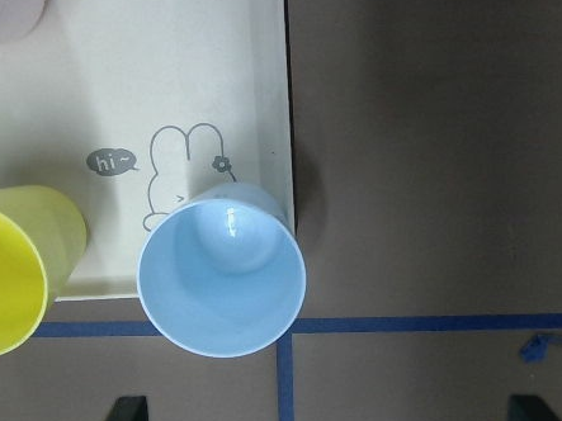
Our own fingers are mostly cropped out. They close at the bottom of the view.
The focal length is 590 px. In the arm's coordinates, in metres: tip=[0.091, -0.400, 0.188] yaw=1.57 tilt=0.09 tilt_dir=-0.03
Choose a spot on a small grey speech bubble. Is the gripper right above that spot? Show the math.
Small grey speech bubble: pixel (108, 161)
Spot straight below the gripper: (311, 228)
Offset right in the image ~ -0.115 m
Offset up in the image ~ 0.043 m
Image right, in the arm's axes = (cos(yaw), sin(yaw)) = (cos(1.57), sin(1.57)) = (0.001, 1.000)
Image up, in the arm's axes = (-sin(yaw), cos(yaw)) = (-1.000, 0.001)
Move = offset right * image right + offset up * image up = -0.115 * (0.001, 1.000) + 0.043 * (-1.000, 0.001) = (-0.043, -0.115) m
New position = tip + move = (0.091, -0.400) + (-0.043, -0.115) = (0.048, -0.515) m
Length of the move = sqrt((-0.043)**2 + (-0.115)**2) = 0.123 m
Lined up (within 0.02 m)? 0.123 >= 0.02, so no
